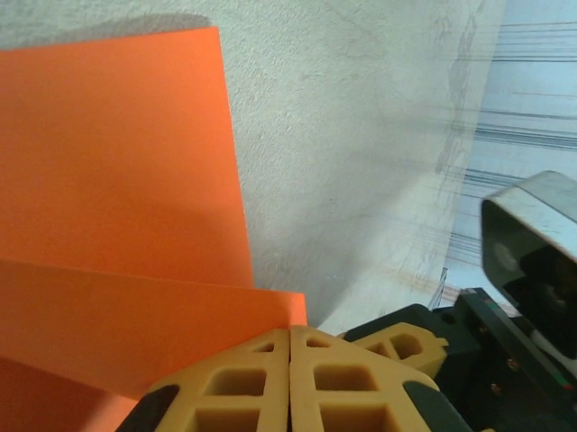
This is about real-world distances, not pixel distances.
range the spot at (164, 217) to the spot at (245, 310)	3.0 cm
depth to the spot at (164, 217)	8.5 cm
deeper object, the spot at (521, 105) vs the spot at (365, 239)	the spot at (521, 105)
camera range to the spot at (514, 68)	50.2 cm
the spot at (237, 318) distance from lens	7.8 cm
line length the spot at (514, 68) to the spot at (309, 289)	52.3 cm
the spot at (245, 310) depth value	7.9 cm
distance camera to the spot at (309, 289)	16.8 cm
